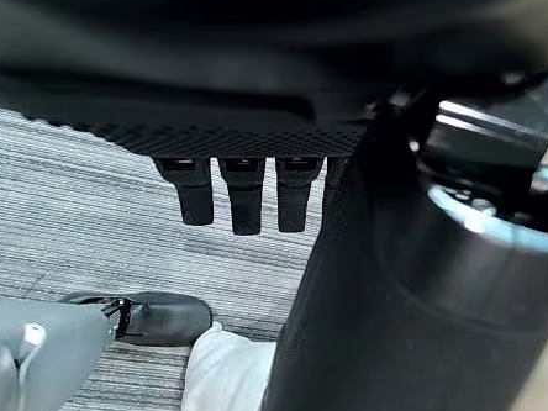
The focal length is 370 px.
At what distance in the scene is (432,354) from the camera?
6.0 cm

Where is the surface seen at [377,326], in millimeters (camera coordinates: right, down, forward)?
(17, 20, 63)

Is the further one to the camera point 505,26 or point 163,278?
point 163,278

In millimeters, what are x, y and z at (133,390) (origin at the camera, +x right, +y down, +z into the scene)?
(-207, 273, 568)

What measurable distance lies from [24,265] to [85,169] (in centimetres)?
16.6

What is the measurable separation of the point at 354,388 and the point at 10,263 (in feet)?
2.10

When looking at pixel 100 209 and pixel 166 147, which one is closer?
pixel 166 147

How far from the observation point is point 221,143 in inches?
3.18

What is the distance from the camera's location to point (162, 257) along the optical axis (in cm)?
59.8

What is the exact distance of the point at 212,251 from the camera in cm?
61.1

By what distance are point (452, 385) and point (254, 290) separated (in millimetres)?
565

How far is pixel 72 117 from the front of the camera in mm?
68

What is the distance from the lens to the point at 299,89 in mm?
58

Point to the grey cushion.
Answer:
(219, 402)

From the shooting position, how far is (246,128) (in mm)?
72

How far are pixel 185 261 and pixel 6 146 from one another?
32.2cm

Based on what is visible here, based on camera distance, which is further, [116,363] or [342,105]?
[116,363]

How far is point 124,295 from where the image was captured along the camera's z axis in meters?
0.58
